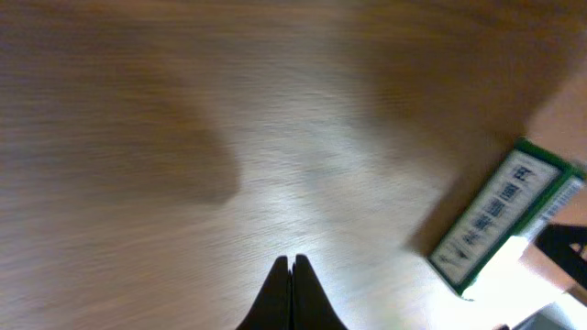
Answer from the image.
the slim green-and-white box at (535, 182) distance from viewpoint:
6.4 in
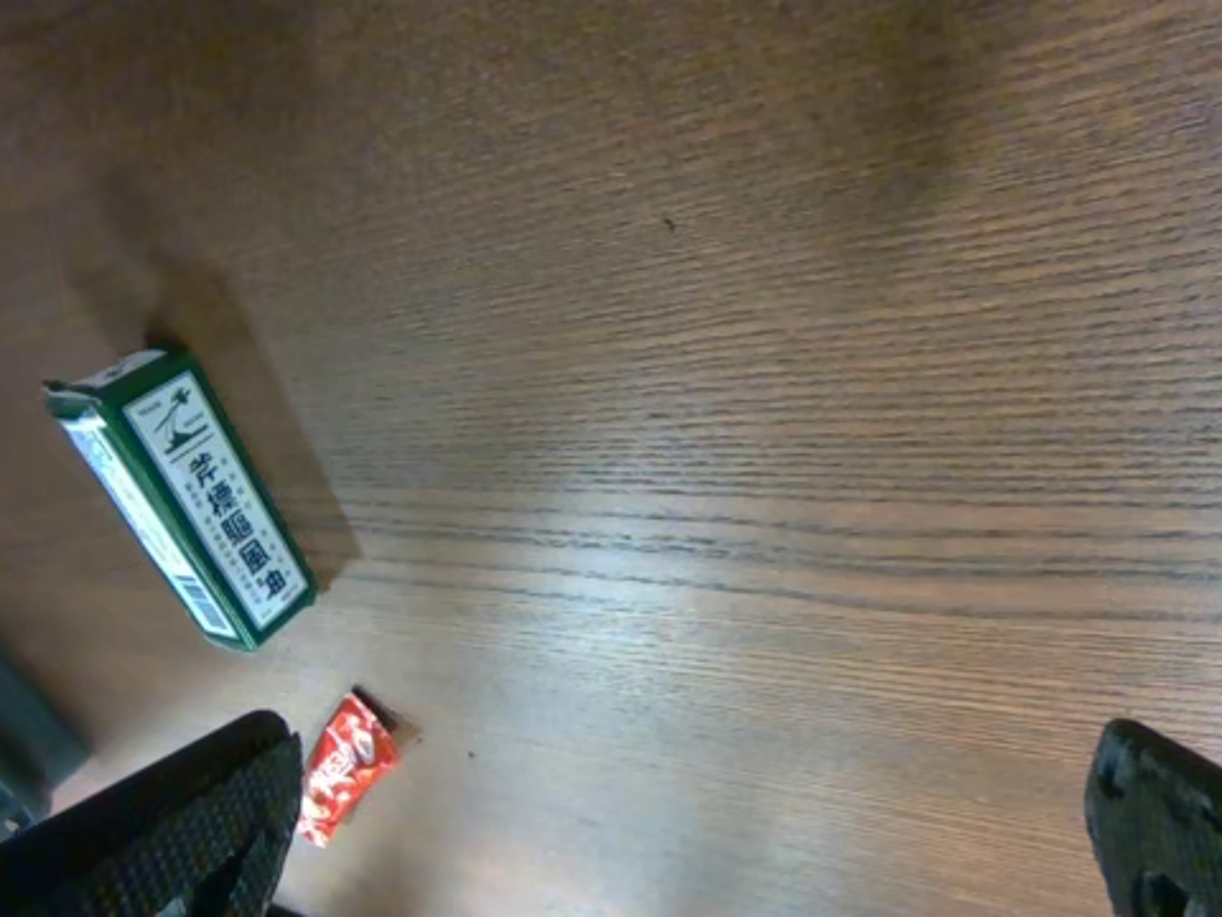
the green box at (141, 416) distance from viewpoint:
9.3 in
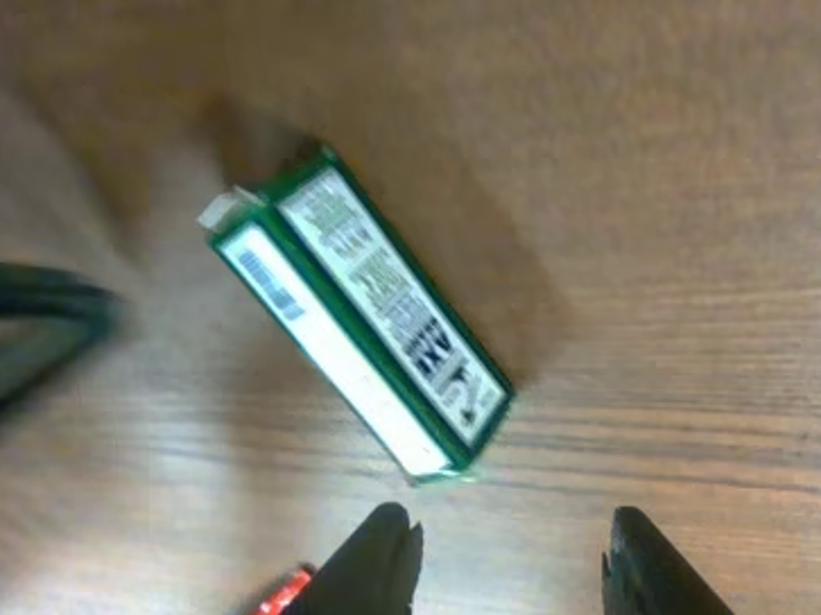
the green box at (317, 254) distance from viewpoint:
7.6 in
